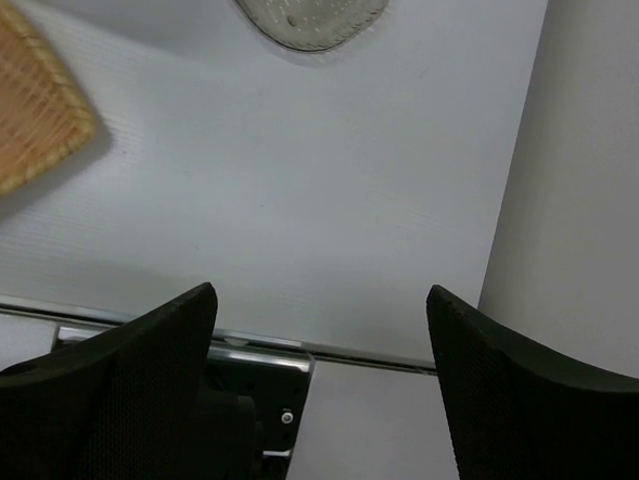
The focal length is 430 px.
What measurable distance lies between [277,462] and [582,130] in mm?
411

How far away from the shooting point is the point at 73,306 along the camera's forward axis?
0.328 metres

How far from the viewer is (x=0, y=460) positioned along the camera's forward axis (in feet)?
0.196

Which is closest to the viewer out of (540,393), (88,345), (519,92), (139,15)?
(540,393)

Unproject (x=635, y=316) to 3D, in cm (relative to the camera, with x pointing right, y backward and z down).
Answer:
(23.6, -30.6, 5.7)

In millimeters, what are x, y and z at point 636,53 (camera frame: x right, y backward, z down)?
(274, -352, -161)

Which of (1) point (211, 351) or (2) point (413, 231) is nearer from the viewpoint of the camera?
(1) point (211, 351)

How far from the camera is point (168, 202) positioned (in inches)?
13.34

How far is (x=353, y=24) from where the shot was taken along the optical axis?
36.3 cm

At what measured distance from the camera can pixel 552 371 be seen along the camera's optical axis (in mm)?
72

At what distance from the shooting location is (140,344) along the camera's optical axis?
0.094 m

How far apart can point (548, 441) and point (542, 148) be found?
41.9 cm

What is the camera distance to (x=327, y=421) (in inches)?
15.24

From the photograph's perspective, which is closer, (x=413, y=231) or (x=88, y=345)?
(x=88, y=345)

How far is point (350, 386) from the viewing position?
38.9 cm

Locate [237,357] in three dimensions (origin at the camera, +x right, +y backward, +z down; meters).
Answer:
(-0.068, -0.355, 0.097)

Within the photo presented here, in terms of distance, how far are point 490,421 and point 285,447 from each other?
0.329 m

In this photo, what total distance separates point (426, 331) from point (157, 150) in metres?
0.290

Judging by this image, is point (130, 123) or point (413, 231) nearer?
point (130, 123)

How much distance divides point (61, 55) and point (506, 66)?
1.258 feet

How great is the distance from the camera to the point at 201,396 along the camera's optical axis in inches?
9.79

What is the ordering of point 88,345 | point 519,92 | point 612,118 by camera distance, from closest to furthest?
point 88,345
point 612,118
point 519,92

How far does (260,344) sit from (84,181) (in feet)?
0.620
